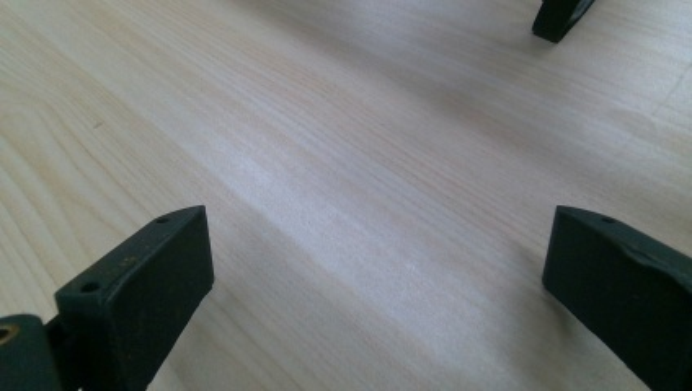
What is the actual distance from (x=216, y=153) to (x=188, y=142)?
0.02 m

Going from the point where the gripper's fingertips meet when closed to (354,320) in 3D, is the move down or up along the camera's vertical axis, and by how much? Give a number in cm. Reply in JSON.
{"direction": "down", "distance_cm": 3.8}

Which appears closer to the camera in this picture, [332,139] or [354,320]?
[354,320]

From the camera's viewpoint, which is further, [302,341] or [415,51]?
[415,51]

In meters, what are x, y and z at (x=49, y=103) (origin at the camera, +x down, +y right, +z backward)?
(-0.050, -0.159, -0.190)

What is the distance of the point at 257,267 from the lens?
0.458ft

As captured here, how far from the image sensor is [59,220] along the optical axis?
0.16 metres

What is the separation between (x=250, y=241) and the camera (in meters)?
0.14

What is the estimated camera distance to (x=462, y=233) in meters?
0.14

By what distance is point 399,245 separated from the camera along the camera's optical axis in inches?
5.57

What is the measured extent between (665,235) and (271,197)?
156mm

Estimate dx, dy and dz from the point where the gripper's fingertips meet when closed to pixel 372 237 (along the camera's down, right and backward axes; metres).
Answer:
(0.010, 0.002, -0.032)

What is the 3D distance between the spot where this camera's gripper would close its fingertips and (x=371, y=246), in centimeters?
3.3

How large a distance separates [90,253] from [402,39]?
0.18 m

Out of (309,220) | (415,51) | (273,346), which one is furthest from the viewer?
(415,51)

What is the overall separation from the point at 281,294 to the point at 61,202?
0.11 metres

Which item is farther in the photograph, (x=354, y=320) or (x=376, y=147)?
(x=376, y=147)

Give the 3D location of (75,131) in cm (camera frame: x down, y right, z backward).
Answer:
(-3.3, -13.8, -18.0)

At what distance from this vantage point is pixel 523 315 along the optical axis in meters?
0.12

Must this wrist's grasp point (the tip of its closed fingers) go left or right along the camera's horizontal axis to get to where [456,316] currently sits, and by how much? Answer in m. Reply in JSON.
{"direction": "right", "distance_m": 0.030}

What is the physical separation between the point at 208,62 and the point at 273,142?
2.77 inches

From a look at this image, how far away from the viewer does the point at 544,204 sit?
0.14 metres

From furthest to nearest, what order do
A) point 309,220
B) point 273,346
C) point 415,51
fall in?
point 415,51, point 309,220, point 273,346

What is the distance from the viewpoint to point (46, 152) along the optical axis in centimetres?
17.4

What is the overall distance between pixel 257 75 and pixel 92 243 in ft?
0.37

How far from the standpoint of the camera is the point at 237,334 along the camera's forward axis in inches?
5.01

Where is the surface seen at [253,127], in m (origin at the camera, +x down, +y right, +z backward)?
(-0.033, -0.045, -0.174)
